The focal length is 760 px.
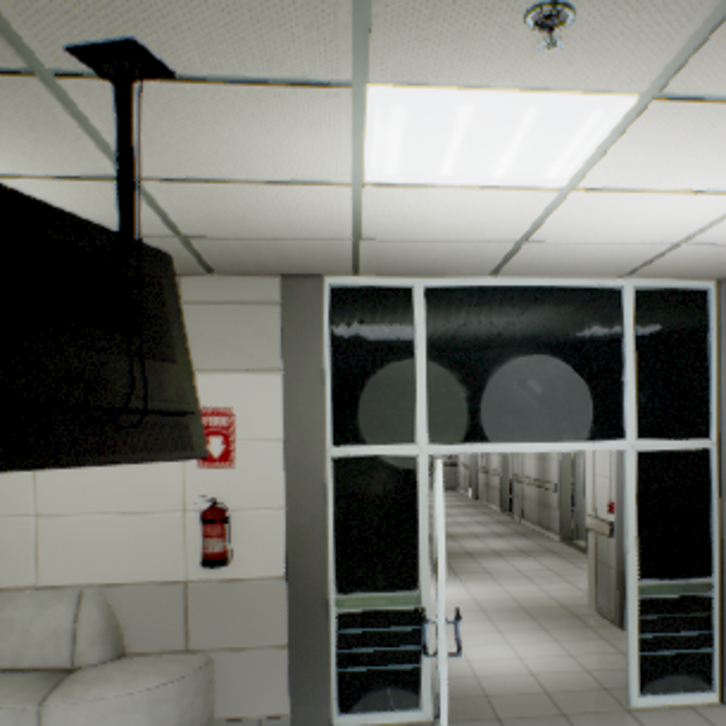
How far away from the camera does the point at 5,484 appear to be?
553cm

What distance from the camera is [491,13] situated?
2215mm

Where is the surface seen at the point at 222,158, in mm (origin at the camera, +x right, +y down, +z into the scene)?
(-556, -828, 3374)

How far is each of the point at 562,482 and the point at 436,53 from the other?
1283 cm

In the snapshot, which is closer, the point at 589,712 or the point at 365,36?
the point at 365,36

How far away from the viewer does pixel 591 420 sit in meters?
5.65

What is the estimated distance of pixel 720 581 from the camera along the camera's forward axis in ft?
18.0

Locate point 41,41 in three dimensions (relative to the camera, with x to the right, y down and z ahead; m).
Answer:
(-0.91, -0.92, 2.47)

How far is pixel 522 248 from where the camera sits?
4.83m

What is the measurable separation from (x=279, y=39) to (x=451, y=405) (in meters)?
3.61

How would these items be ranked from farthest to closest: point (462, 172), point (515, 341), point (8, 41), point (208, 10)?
point (515, 341) > point (462, 172) > point (8, 41) > point (208, 10)

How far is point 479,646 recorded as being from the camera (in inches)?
287

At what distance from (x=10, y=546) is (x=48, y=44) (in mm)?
4034

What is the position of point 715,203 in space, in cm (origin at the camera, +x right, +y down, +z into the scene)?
(183, -81, 386)

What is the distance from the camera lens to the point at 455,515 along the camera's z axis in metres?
19.9

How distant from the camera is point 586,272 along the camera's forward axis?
550cm

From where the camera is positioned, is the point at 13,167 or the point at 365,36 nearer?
the point at 365,36

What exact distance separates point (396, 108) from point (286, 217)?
1480 mm

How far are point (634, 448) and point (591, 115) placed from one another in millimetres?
3394

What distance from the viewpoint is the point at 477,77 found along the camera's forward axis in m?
2.59

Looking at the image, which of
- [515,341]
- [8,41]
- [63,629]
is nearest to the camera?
[8,41]

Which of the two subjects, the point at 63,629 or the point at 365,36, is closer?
the point at 365,36

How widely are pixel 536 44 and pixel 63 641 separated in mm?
4673
